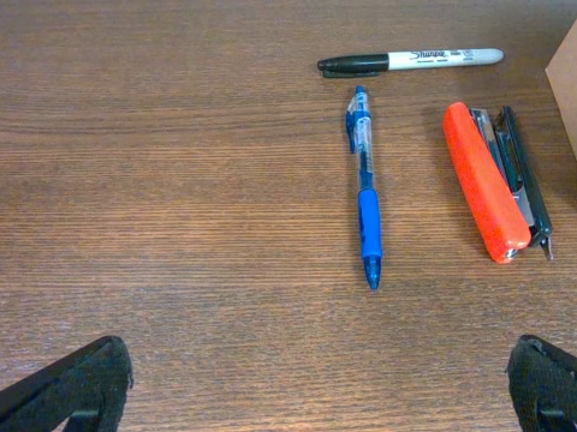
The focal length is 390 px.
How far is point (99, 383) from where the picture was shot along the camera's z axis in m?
0.09

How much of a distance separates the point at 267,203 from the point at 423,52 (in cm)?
16.3

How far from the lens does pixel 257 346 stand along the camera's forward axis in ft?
0.63

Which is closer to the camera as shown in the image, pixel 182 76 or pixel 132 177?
pixel 132 177

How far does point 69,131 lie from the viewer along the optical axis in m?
0.27

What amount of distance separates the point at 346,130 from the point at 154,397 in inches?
7.37

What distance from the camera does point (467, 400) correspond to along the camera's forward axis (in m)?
0.17

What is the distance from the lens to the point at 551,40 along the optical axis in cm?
28.9

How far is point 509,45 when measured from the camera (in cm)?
28.9

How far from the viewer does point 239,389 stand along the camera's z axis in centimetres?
18.3

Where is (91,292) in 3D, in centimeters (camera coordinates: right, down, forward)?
(-10.2, 4.0, 21.3)

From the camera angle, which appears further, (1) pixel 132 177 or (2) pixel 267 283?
(1) pixel 132 177

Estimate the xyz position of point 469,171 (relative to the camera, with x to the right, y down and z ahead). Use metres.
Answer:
(0.103, -0.026, 0.214)

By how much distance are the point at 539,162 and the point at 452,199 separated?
0.07 meters

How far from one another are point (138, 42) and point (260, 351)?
0.26 meters

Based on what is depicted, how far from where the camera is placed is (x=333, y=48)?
0.30m

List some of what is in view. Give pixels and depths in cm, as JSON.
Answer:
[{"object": "orange stapler", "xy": [491, 180], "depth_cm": 20.4}, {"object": "blue pen", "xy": [366, 193], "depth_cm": 21.8}, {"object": "black marker", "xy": [410, 58], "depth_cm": 27.3}]

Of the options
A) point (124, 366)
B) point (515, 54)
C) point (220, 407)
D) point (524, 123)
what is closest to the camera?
point (124, 366)
